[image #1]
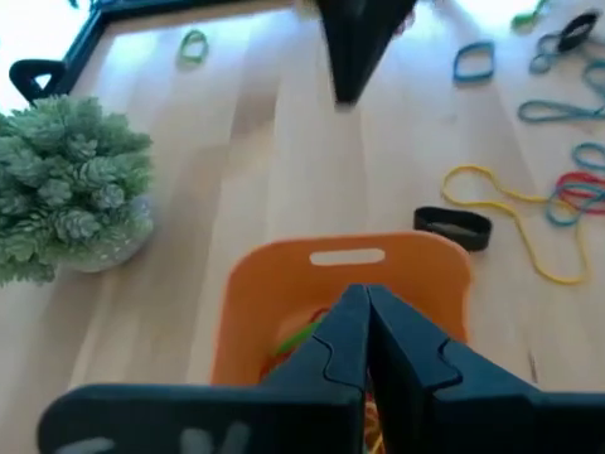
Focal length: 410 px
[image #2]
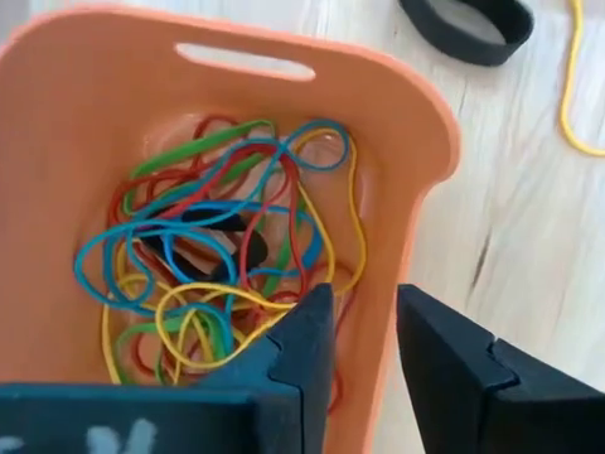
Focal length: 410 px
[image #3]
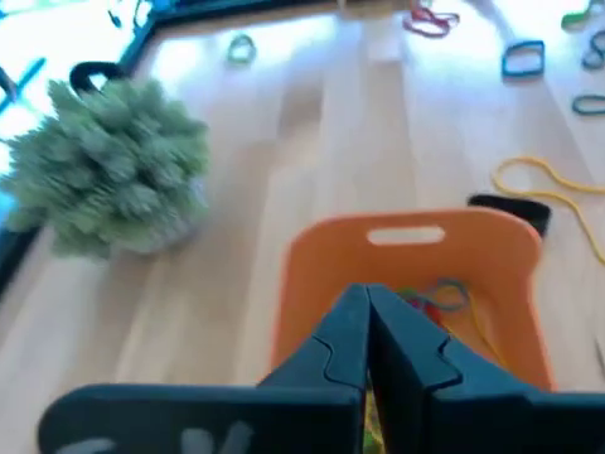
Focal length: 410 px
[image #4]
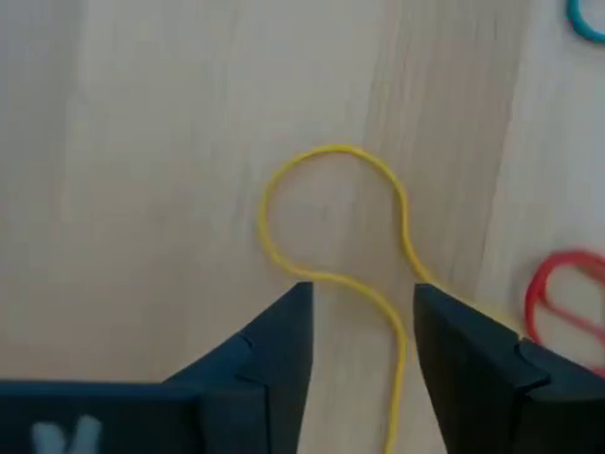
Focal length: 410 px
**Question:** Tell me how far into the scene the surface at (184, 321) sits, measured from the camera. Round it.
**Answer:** 13cm

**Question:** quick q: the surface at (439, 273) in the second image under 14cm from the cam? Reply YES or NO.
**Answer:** NO

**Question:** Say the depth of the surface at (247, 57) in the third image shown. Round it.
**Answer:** 57cm

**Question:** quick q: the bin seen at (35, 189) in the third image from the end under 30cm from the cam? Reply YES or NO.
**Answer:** YES

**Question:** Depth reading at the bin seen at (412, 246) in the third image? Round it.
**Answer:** 26cm

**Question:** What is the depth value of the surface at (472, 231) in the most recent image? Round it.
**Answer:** 13cm

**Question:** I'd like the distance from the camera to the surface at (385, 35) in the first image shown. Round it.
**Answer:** 21cm

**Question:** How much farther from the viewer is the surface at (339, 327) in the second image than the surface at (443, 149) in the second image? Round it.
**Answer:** 8cm

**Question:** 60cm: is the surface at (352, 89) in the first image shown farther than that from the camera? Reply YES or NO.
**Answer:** NO

